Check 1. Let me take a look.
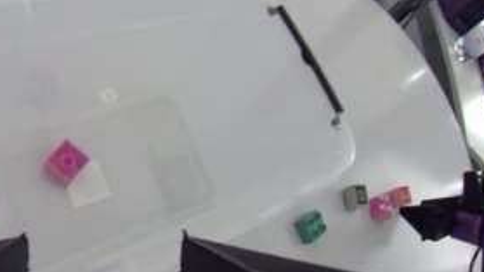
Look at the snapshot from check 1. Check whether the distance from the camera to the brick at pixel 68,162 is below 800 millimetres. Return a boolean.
true
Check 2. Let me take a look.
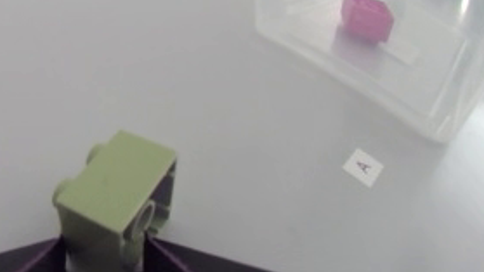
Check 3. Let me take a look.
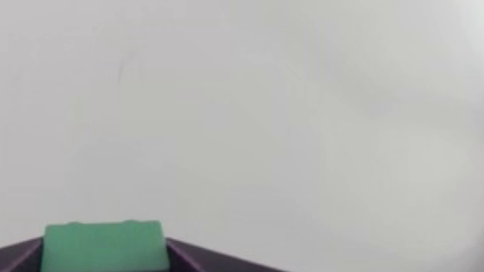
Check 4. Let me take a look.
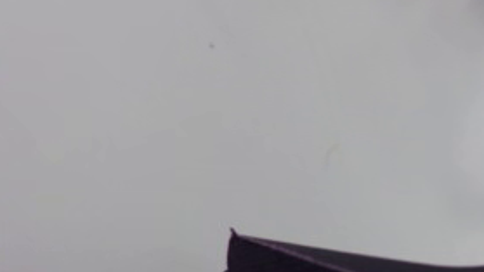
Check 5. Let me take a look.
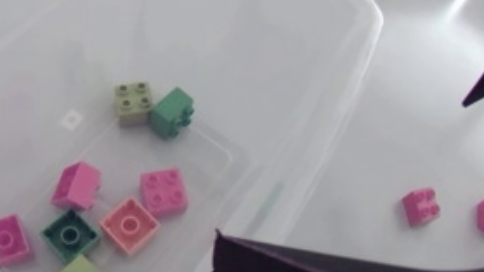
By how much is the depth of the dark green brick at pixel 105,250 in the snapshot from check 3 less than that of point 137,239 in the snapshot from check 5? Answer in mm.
193 millimetres
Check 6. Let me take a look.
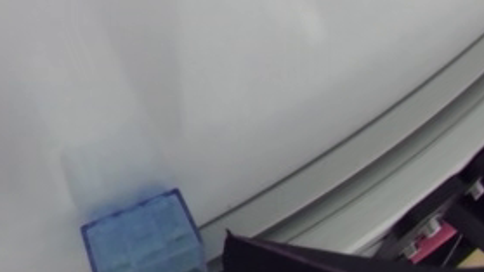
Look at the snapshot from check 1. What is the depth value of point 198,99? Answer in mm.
464 millimetres
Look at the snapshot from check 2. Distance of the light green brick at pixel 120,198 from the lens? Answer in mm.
89 millimetres
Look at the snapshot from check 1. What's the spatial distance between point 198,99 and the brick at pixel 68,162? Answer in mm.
179 millimetres
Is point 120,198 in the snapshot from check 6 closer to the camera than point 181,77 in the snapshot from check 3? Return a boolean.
true
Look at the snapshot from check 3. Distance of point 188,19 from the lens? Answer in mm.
230 millimetres
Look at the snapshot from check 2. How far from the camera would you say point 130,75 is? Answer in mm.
184 millimetres
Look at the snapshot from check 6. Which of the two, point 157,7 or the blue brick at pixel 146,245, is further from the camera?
the blue brick at pixel 146,245
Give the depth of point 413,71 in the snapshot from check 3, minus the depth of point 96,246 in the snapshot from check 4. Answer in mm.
42 millimetres
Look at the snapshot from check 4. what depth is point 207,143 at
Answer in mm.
277 millimetres
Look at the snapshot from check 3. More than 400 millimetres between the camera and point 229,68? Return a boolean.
false
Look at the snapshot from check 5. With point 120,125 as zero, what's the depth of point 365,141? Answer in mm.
72 millimetres
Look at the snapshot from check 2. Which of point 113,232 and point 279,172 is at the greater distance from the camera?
point 279,172
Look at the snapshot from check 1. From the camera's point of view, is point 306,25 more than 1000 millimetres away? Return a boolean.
false
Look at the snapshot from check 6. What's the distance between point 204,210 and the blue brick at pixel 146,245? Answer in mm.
38 millimetres
